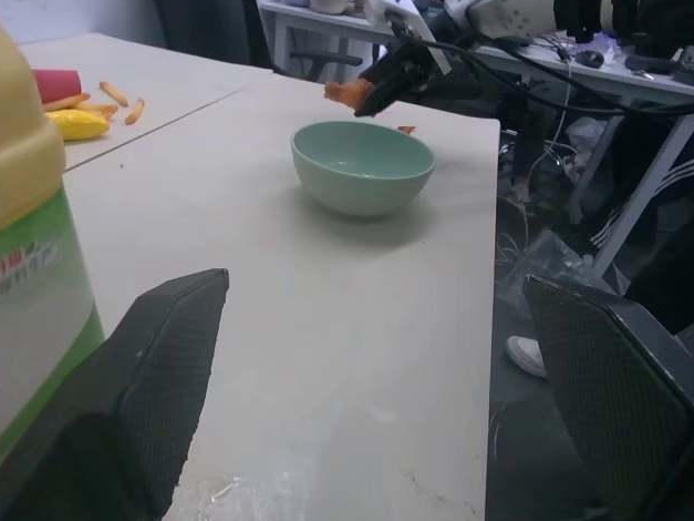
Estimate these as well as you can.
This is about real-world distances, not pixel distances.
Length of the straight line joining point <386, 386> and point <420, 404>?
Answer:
2.1 cm
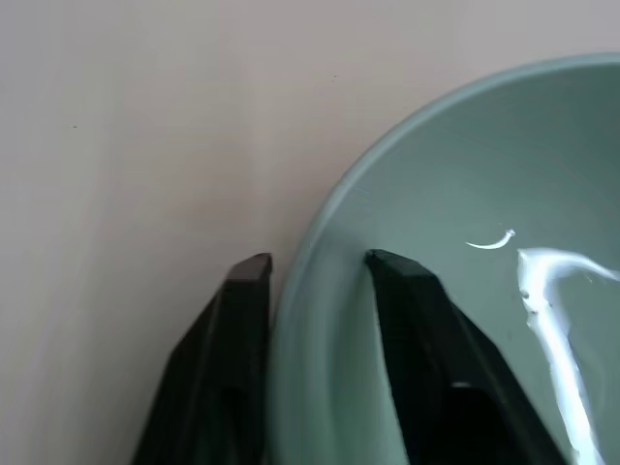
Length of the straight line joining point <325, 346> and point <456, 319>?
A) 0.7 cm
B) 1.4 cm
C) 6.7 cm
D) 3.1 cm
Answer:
D) 3.1 cm
